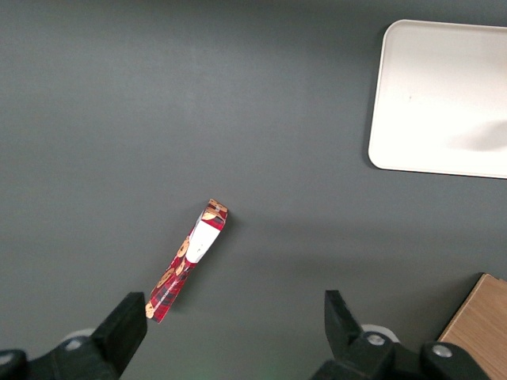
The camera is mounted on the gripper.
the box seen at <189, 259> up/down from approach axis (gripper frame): down by 12.2 centimetres
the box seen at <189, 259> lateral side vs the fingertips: left
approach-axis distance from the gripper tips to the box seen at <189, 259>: 35.8 centimetres
